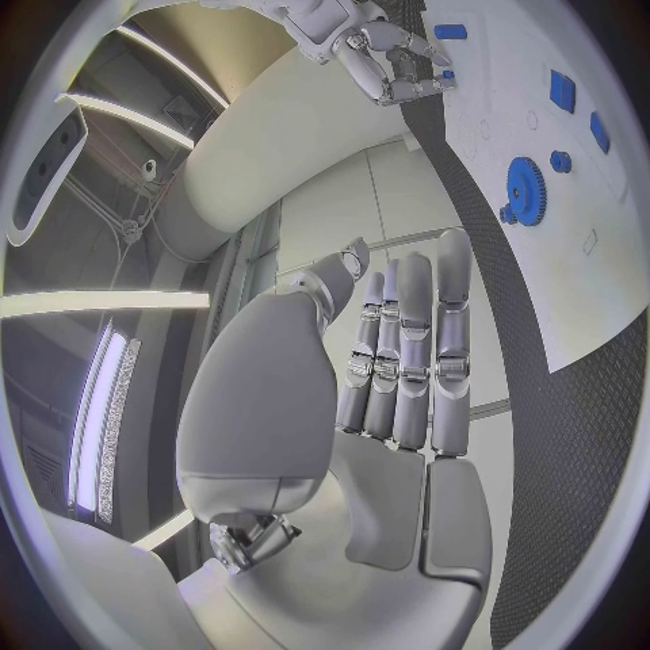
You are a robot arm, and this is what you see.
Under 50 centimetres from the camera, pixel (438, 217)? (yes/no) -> No
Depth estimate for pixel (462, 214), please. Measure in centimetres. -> 29.9
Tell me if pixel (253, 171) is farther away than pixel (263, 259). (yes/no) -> No
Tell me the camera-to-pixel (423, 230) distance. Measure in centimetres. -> 94.6
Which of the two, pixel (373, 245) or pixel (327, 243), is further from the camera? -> pixel (327, 243)
